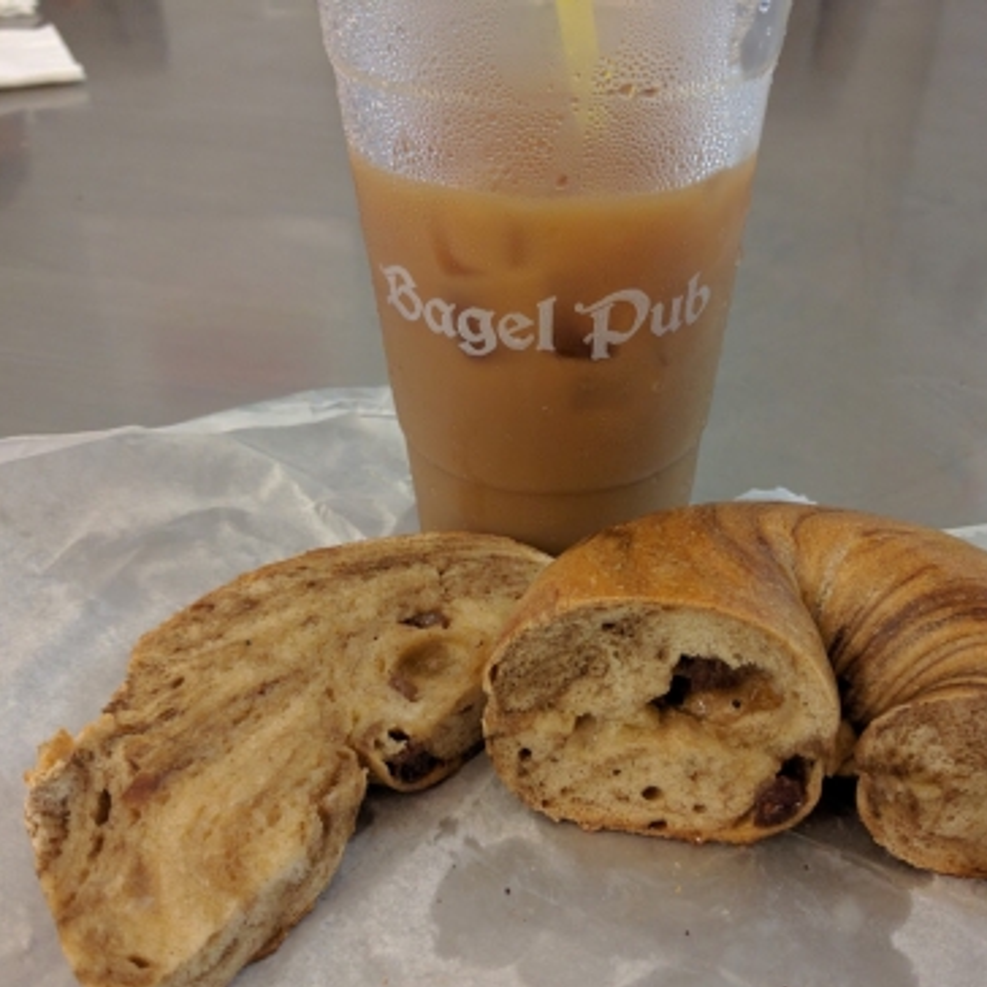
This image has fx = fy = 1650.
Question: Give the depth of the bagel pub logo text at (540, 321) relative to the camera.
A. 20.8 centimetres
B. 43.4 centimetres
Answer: B

